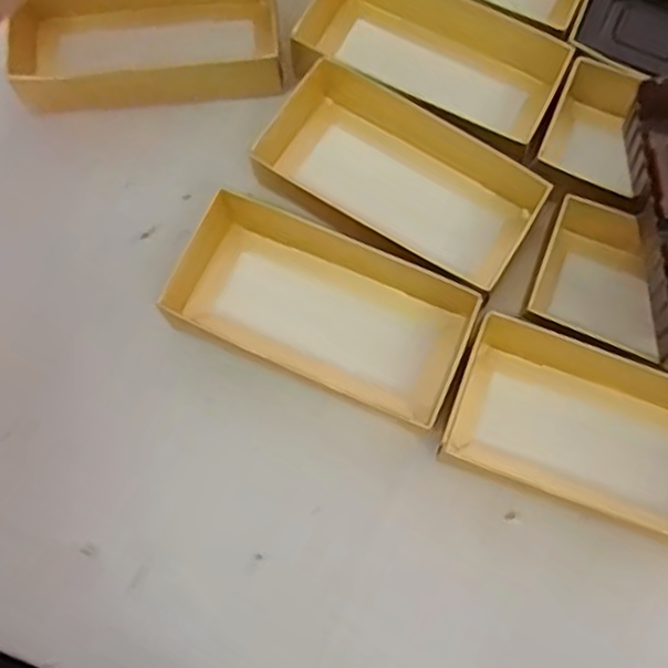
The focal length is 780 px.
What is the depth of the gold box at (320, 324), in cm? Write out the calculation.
Endpoints: (184, 248), (458, 364)
Physical size ~ 12.3 cm
Apparent size = sqrt((458 - 184)**2 + (364 - 248)**2) = 298 px
Depth = focal length * physical size / apparent size = 780 * 12.3 / 298 = 32.2 cm
